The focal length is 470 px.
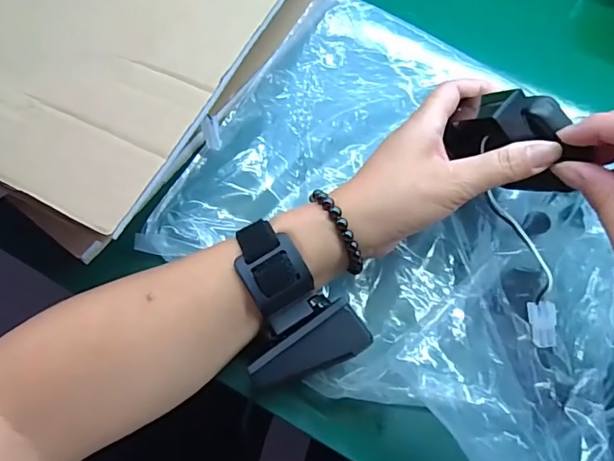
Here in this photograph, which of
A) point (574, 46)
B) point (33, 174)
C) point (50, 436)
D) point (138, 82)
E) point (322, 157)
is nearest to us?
point (50, 436)

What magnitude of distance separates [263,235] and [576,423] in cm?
19.4

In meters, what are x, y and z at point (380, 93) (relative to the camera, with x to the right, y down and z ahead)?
(0.058, -0.112, 0.385)

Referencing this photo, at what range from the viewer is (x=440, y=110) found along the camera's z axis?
11.88 inches

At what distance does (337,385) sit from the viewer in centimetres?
29.6

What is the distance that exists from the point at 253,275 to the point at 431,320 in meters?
0.12

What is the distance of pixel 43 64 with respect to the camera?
30.8 cm

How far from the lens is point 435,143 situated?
292mm

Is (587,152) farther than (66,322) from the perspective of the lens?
Yes

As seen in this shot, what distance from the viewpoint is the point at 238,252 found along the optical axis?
26.8 cm

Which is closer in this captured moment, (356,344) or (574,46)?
(356,344)

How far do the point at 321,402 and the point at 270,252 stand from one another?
0.11 metres

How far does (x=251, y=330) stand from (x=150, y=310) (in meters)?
0.06

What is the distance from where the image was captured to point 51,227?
0.989 ft

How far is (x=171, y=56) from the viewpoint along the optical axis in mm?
314

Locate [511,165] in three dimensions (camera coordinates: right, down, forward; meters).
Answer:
(0.112, -0.037, 0.275)

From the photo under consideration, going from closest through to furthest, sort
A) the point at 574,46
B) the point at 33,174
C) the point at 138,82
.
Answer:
the point at 33,174 → the point at 138,82 → the point at 574,46

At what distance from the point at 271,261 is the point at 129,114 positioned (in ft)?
0.45

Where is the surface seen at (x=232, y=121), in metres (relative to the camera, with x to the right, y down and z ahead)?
(-0.060, -0.088, 0.367)

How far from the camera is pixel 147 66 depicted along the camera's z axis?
31.3cm

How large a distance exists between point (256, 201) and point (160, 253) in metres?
0.07

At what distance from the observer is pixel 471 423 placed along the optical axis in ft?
0.85

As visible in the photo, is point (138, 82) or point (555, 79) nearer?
point (138, 82)
